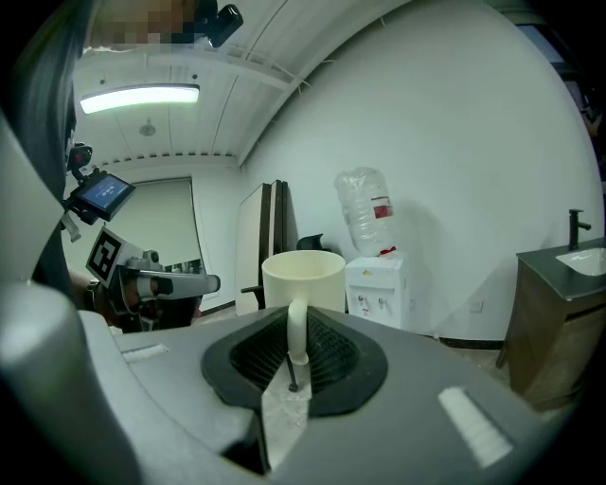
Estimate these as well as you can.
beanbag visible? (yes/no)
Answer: No
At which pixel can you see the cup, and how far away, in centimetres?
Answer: 304,279, 9.0 cm
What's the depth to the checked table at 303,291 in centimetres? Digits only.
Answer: Checked table not found
